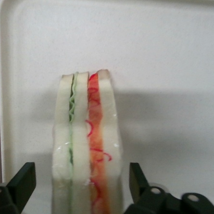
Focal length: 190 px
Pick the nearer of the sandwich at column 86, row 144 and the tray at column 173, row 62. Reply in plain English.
That's the sandwich.
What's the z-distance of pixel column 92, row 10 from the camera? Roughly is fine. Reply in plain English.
Around 17 centimetres.
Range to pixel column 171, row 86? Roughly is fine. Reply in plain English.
Somewhere near 20 centimetres.
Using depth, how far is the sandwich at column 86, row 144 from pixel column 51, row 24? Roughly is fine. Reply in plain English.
I'd say 12 centimetres.
